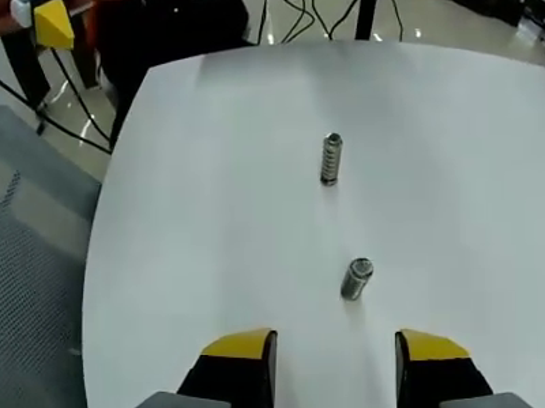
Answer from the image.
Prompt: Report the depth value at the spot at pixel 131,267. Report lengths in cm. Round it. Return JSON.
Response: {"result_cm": 24}

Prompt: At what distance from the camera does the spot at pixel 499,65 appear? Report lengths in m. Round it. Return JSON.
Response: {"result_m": 0.42}

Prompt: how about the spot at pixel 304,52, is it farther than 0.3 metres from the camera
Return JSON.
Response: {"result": true}

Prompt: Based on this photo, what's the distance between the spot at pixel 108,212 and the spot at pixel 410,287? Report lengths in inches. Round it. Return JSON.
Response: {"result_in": 12}

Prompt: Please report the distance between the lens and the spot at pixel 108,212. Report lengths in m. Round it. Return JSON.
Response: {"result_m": 0.28}

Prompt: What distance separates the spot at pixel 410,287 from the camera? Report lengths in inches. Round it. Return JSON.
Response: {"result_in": 8}

